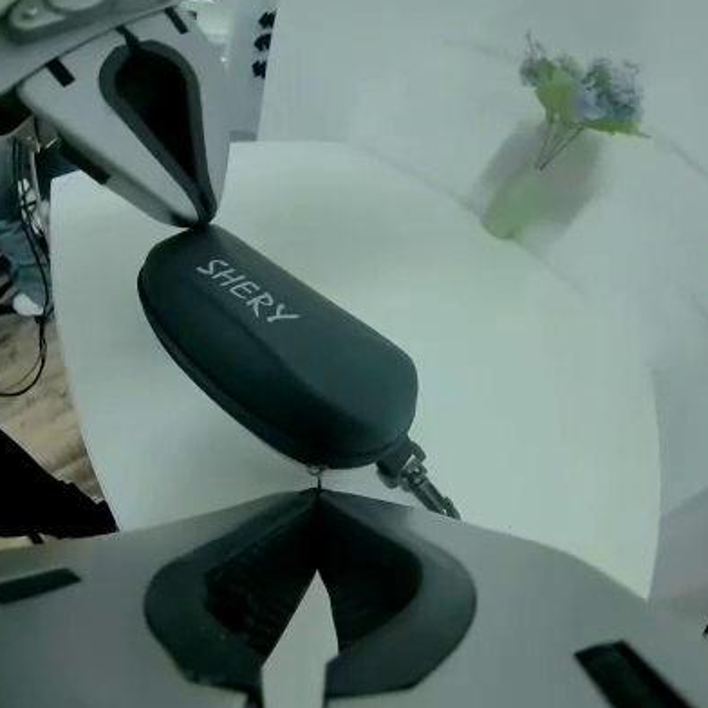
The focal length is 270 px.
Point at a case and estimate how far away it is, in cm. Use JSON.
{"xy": [280, 358], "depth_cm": 11.7}
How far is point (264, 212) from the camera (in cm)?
28.0
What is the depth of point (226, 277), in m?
0.130
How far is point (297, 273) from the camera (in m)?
0.226
